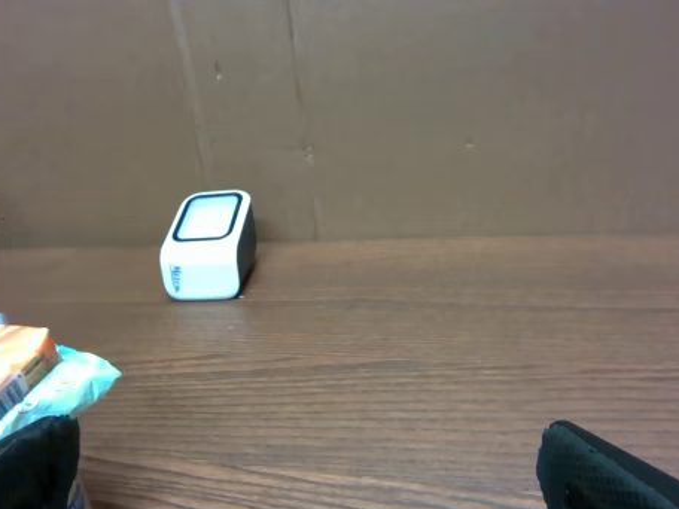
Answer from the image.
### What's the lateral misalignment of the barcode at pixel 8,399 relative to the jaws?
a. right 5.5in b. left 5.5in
b

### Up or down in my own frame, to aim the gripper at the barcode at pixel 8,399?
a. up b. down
b

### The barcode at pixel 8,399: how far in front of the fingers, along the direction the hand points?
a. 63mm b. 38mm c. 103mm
c

